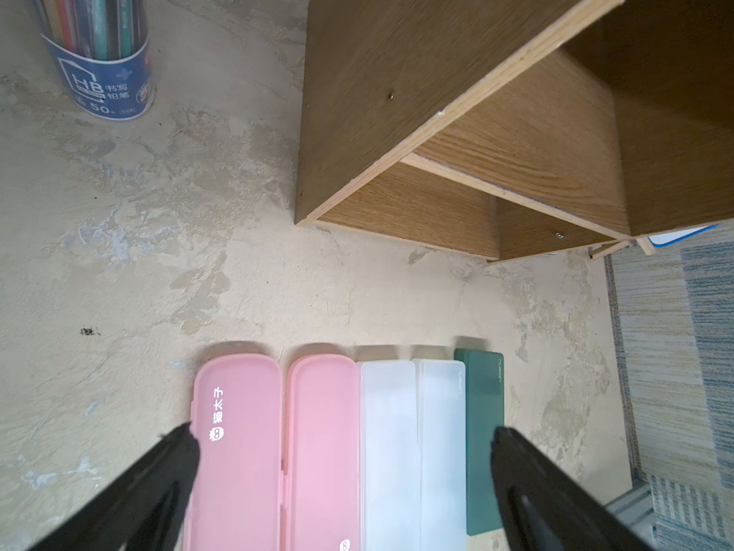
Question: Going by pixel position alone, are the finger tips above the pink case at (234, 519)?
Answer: Yes

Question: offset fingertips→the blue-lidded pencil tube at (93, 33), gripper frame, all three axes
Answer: 16 cm to the left; 12 cm up; 17 cm forward

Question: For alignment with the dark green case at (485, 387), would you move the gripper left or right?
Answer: Right

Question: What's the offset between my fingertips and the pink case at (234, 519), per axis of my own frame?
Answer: 9 cm to the left; 19 cm down; 7 cm forward

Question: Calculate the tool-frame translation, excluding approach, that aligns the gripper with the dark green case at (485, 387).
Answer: 18 cm to the right; 22 cm down

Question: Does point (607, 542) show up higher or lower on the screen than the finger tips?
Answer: Lower

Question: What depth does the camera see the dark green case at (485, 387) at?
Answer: Around 40 cm

